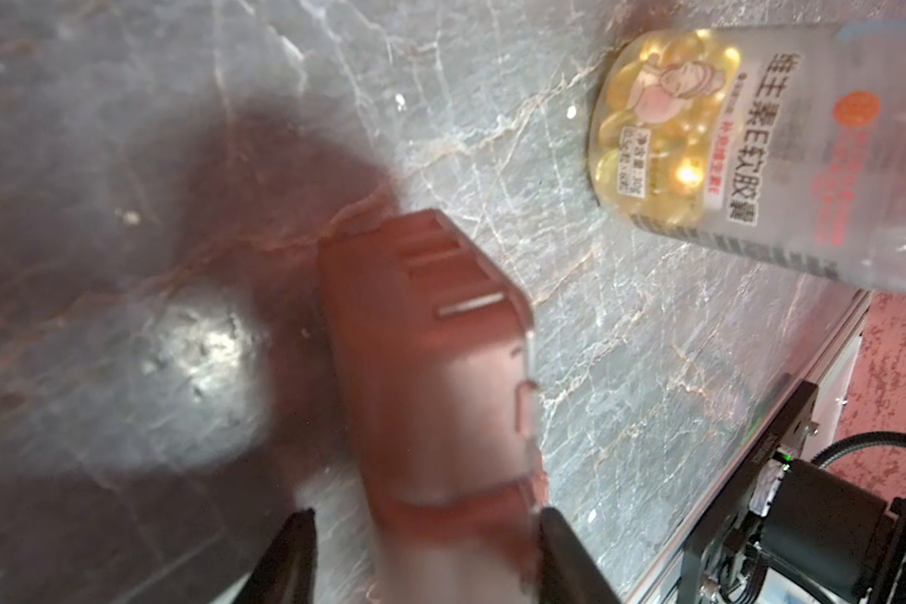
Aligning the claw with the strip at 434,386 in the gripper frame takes 0.2 centimeters right and 4.4 centimeters up.
